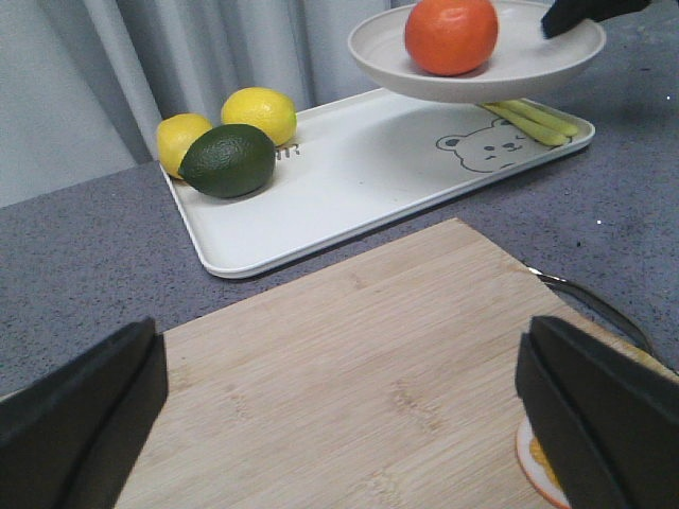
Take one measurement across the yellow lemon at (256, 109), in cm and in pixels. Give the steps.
True span: about 7.5 cm
Endpoints: (228, 98), (296, 126)
Apparent span = sqrt((296 - 228)^2 + (126 - 98)^2) = 74 px
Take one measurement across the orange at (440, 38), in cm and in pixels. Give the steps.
True span: about 7.1 cm
Endpoints: (404, 38), (497, 38)
Apparent span = 497 - 404 = 93 px
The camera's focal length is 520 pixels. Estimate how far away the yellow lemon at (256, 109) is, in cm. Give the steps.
Distance = focal length * true span / apparent span = 520 * 7.5 / 74 = 52.7 cm
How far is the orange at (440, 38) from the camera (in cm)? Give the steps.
Distance = focal length * true span / apparent span = 520 * 7.1 / 93 = 39.7 cm
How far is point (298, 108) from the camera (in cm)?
65.5
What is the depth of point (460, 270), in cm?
33.6
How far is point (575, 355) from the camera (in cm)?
8.4
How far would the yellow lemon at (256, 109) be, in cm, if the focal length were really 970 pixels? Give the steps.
Distance = focal length * true span / apparent span = 970 * 7.5 / 74 = 98.3 cm
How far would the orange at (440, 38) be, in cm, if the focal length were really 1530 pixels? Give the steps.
Distance = focal length * true span / apparent span = 1530 * 7.1 / 93 = 116.8 cm
